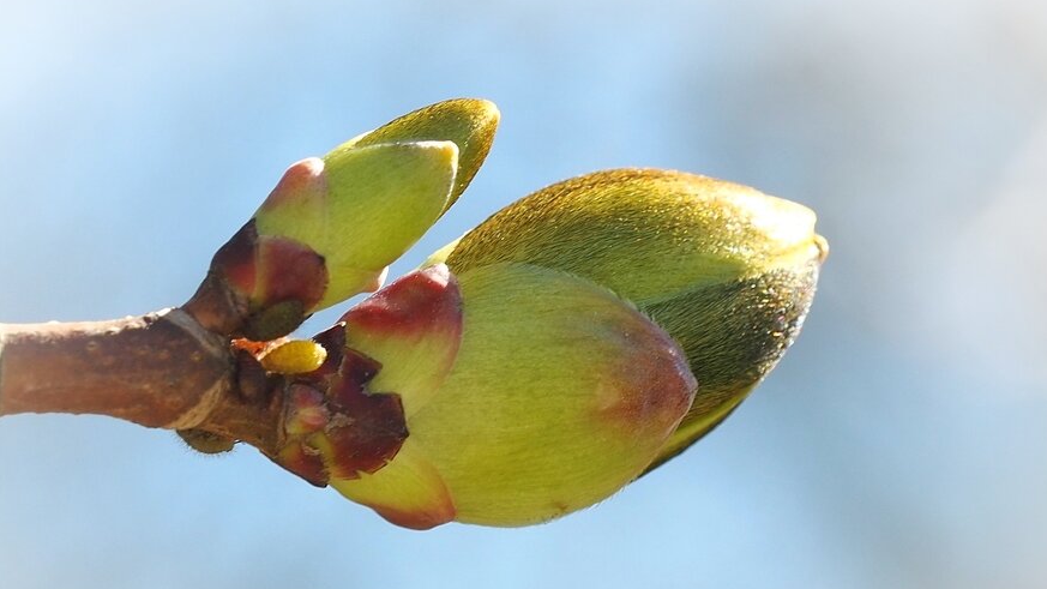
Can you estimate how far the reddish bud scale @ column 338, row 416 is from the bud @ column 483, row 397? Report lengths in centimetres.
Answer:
0.5 centimetres
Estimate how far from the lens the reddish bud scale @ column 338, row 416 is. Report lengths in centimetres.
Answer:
6.4 centimetres
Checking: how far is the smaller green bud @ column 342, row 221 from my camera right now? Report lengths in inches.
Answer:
2.5 inches
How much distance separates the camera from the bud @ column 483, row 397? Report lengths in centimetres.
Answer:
6.5 centimetres
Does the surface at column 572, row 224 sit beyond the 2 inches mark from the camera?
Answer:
yep
